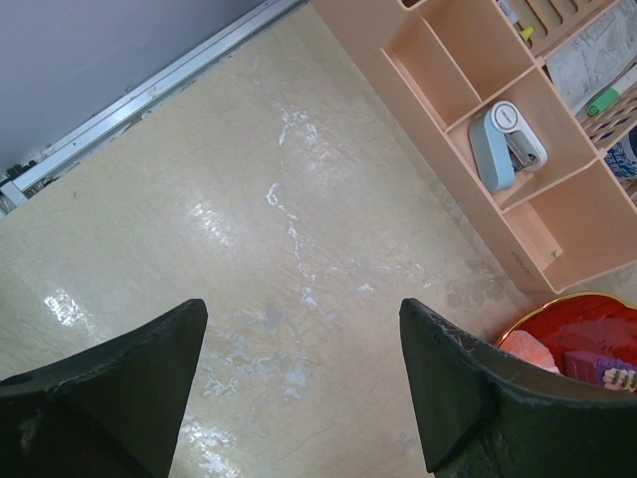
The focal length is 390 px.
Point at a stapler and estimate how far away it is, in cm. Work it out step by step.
Pixel: (508, 148)
Edges: (477, 163), (530, 128)
Apparent size = sqrt((530 - 477)^2 + (163 - 128)^2) = 64 px
Physical size ≈ 4.8 cm
Depth = focal length * physical size / apparent size = 390 * 4.8 / 64 = 29.2 cm
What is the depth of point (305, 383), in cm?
30.8
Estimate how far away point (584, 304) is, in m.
0.331
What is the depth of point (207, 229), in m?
0.300
